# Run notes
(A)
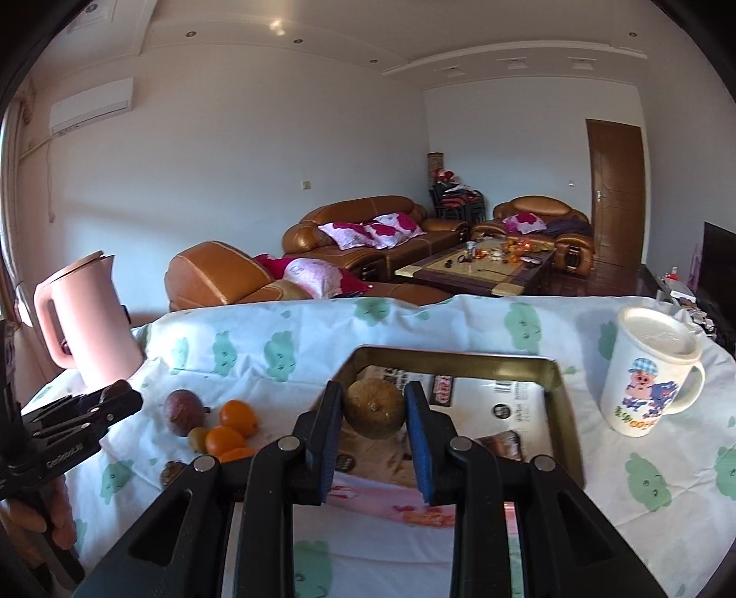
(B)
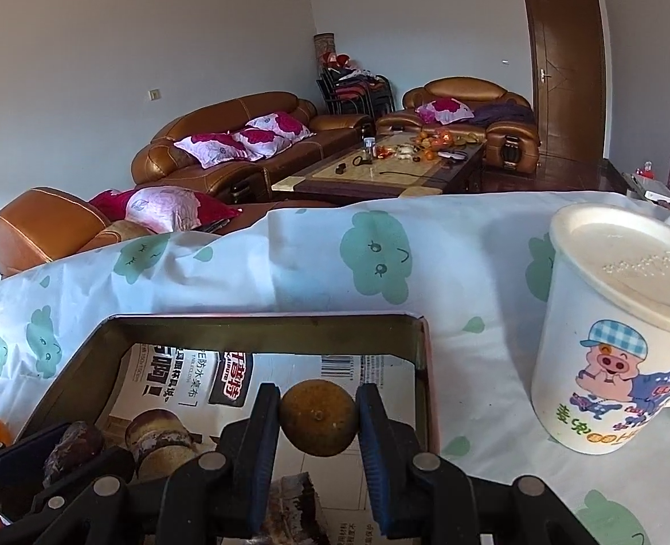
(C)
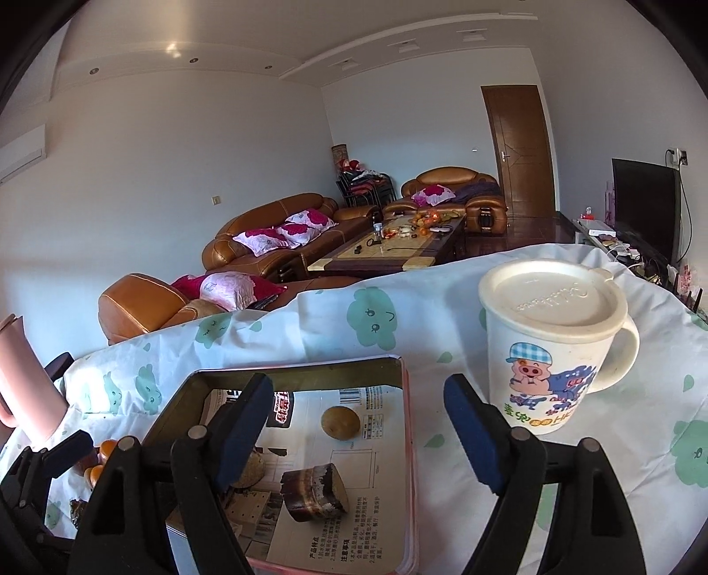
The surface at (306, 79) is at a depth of 3.13 m.
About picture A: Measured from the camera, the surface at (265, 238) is 2.51 m away.
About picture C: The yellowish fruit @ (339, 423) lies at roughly 0.18 m from the camera.
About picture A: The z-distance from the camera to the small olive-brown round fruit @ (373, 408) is 0.10 m.
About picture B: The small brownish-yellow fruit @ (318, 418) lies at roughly 0.10 m from the camera.
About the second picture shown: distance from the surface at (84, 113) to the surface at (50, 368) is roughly 2.52 m
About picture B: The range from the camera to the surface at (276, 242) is 0.23 m.
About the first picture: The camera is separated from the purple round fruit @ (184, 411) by 0.22 m.
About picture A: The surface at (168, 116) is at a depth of 1.45 m.
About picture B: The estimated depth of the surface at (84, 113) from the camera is 1.83 m.
